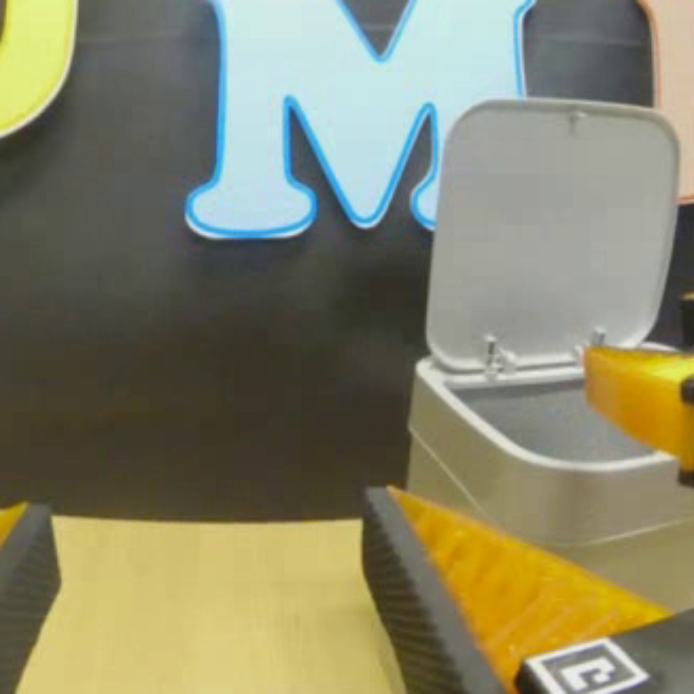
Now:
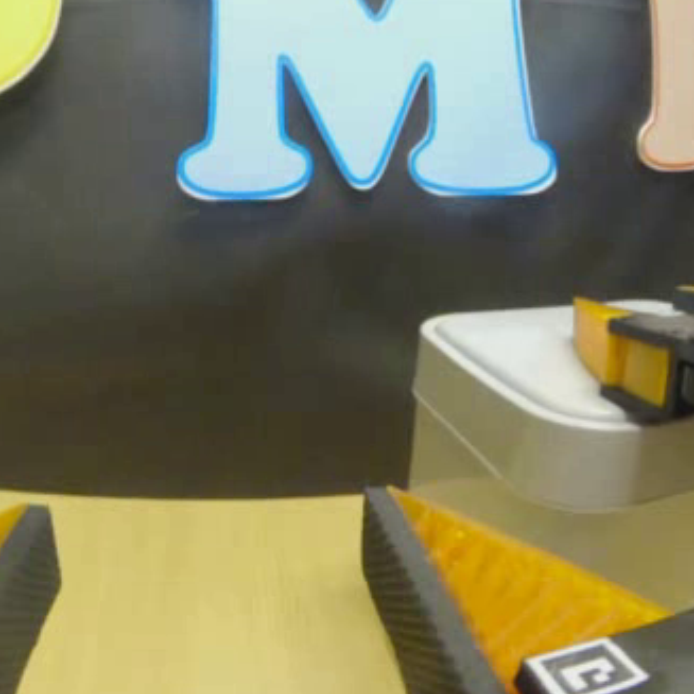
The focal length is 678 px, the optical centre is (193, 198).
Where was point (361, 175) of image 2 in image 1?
[364, 213]
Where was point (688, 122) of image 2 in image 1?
[691, 155]
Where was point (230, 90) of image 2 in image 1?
[238, 130]
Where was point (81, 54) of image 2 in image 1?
[93, 93]
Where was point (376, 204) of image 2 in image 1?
[379, 242]
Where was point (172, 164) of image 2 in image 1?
[181, 203]
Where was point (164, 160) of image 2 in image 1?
[173, 198]
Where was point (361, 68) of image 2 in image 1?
[366, 109]
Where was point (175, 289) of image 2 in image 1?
[182, 322]
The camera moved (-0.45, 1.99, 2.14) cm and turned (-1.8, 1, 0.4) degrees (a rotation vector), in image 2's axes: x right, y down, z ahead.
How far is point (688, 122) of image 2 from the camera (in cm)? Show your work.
In image 1: (691, 155)
Lens distortion: too large to triangulate
Depth by eye ≈ 70.9 cm
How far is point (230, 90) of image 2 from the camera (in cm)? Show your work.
In image 1: (238, 130)
Lens distortion: too large to triangulate
Depth by eye ≈ 67.4 cm
